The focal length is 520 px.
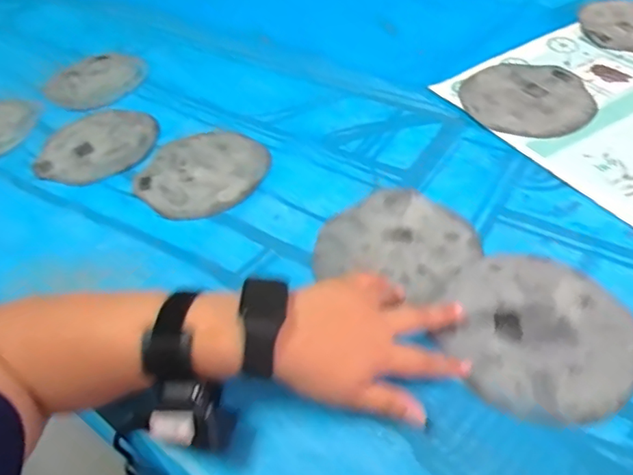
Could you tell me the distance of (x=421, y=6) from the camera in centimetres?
84.2

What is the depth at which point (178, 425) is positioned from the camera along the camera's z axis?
13.70 inches

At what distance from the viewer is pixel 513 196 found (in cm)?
52.8

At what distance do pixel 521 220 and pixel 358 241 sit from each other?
6.26 inches

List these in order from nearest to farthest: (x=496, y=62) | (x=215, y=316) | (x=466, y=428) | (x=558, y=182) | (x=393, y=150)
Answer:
(x=215, y=316)
(x=466, y=428)
(x=558, y=182)
(x=393, y=150)
(x=496, y=62)

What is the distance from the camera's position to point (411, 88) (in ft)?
2.234

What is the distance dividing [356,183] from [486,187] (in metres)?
0.136

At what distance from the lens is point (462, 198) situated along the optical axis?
0.532m

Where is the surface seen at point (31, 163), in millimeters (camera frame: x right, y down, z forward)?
(-361, -94, 639)

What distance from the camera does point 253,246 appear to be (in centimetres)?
51.2

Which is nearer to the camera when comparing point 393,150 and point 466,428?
point 466,428

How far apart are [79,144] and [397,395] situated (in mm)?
517

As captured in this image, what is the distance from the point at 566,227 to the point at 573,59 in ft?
1.020

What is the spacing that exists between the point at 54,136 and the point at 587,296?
2.111 ft

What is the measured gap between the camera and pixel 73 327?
0.363 m

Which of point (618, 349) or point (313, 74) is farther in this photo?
point (313, 74)

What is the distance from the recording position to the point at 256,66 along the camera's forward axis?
0.768 metres

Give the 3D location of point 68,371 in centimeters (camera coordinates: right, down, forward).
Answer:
(-17.5, 9.4, 36.6)

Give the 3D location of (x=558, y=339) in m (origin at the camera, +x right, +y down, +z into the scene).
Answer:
(0.188, 0.079, 0.417)

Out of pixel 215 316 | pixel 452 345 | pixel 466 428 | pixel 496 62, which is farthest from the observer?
pixel 496 62

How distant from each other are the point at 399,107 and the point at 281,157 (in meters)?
0.172

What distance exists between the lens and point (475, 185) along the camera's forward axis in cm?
54.3

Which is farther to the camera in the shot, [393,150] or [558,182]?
[393,150]
